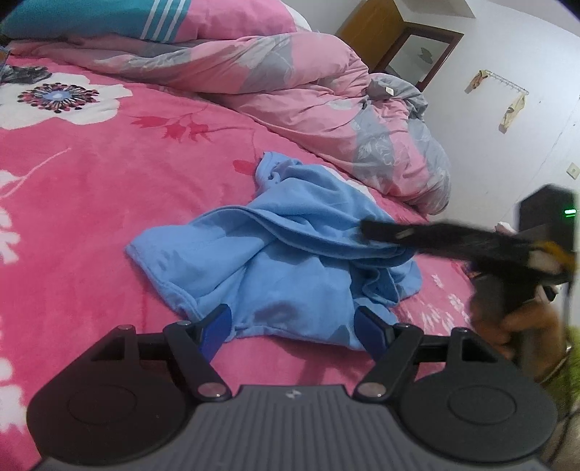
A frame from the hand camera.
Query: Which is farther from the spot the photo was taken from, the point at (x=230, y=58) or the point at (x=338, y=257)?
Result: the point at (x=230, y=58)
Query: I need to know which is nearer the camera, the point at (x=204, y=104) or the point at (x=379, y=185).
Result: the point at (x=204, y=104)
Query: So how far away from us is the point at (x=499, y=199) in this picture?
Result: around 1377 mm
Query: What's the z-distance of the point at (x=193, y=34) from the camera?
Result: around 407 mm
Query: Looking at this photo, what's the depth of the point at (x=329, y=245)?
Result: around 174 mm
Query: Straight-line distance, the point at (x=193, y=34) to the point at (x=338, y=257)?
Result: around 558 mm
